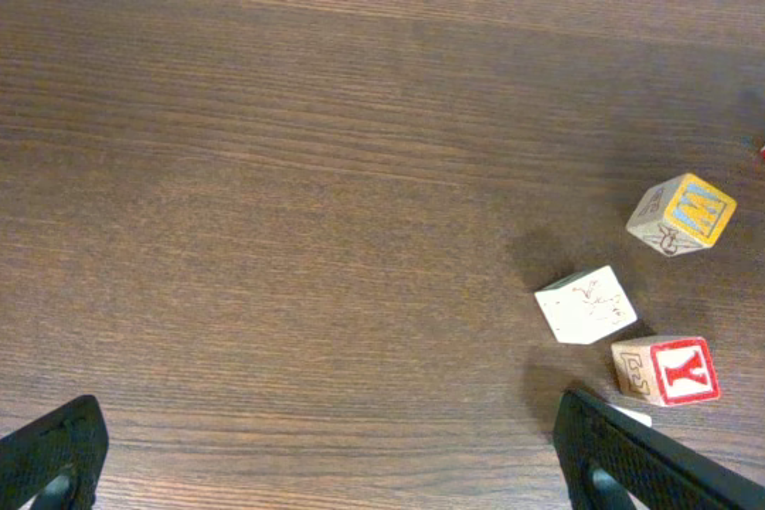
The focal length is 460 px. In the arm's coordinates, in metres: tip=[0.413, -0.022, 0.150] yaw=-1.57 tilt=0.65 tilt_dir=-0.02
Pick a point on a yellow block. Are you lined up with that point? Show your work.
Yellow block: pixel (703, 206)
Spot straight below the gripper: (327, 373)
Error right in the picture ≈ 0.197 m
Error up in the picture ≈ 0.088 m
Picture right, in the arm's axes = (cos(yaw), sin(yaw)) = (cos(-1.57), sin(-1.57)) = (0.001, -1.000)
Picture up, in the arm's axes = (-sin(yaw), cos(yaw)) = (1.000, 0.001)
Move = error right · picture right + error up · picture up = 0.197 · (0.001, -1.000) + 0.088 · (1.000, 0.001) = (0.088, -0.197) m
New position = tip + move = (0.413, -0.022) + (0.088, -0.197) = (0.501, -0.219) m
Distance to move = √(0.088² + (-0.197)²) = 0.216 m
Lined up (within 0.02 m)? 0.216 ≥ 0.02, so no
